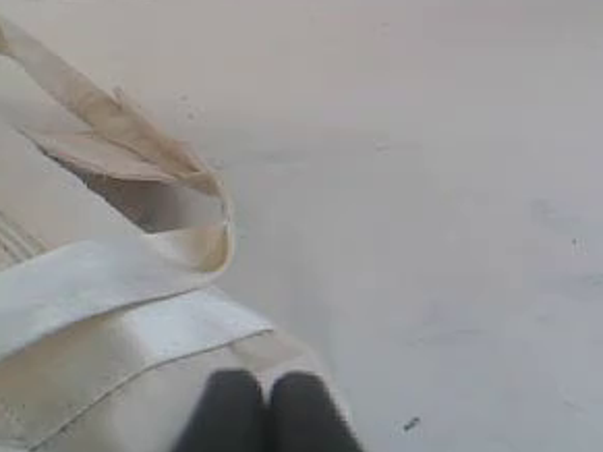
Q1. the depth at the surface at <247, 426>? [mm]
A1. The depth is 103 mm.

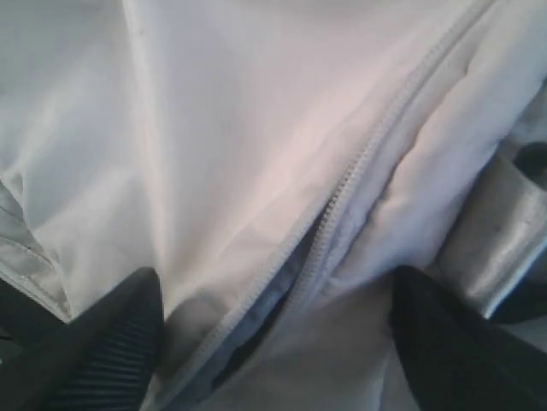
Q2. the depth at the surface at <185, 74>? [mm]
A2. The depth is 149 mm.

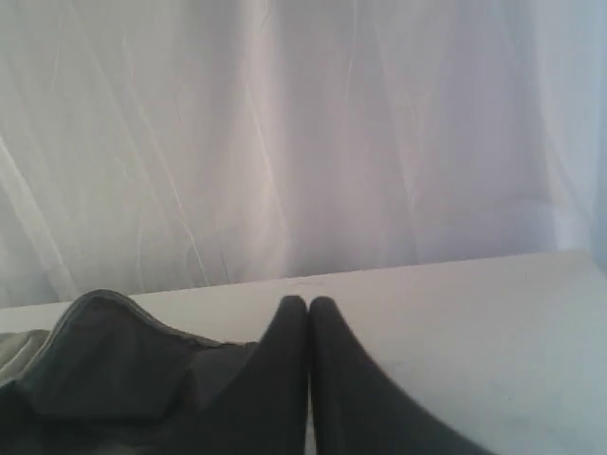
Q3. the depth at the white curtain seen at <285, 134>? [mm]
A3. The depth is 868 mm.

